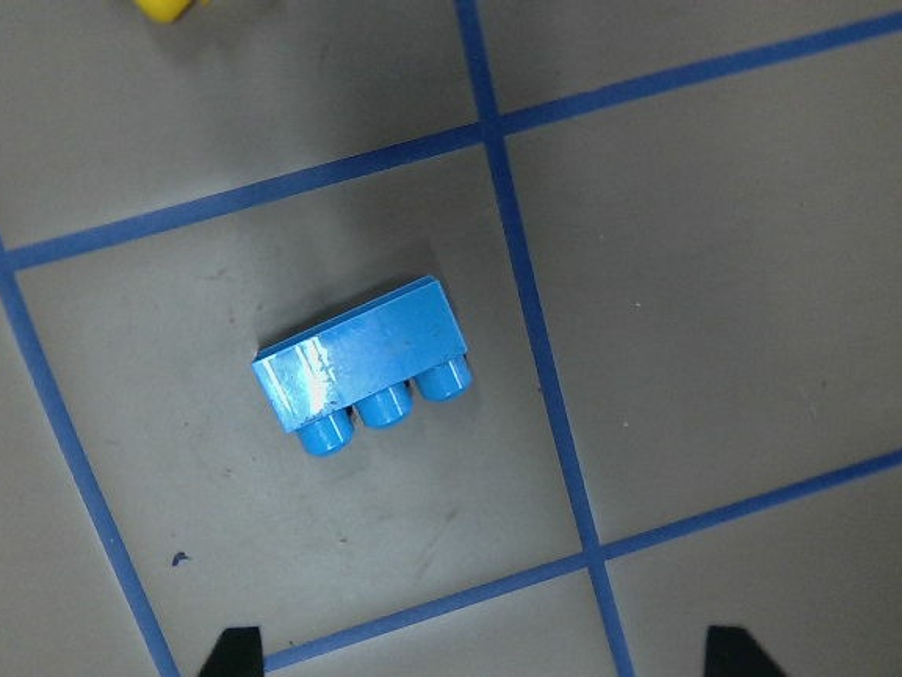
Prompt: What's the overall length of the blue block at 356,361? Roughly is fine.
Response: 93 millimeters.

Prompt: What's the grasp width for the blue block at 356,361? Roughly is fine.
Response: 58 millimeters.

